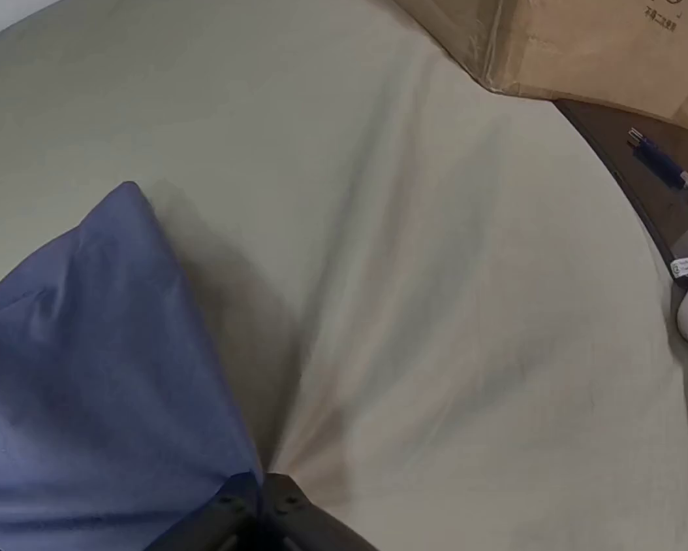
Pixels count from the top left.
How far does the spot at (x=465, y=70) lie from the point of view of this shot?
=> 26.3 centimetres
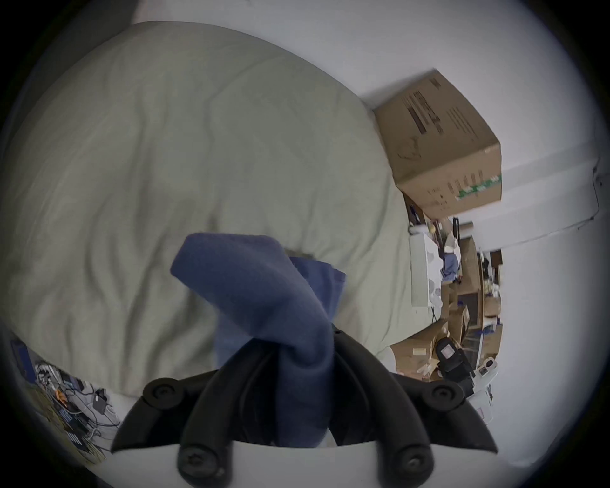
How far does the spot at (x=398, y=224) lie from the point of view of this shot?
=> 59.5 centimetres
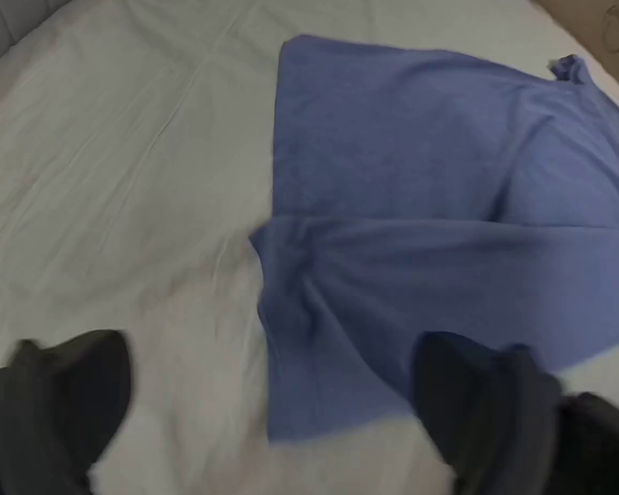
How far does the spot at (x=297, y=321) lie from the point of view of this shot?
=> 17.7 centimetres
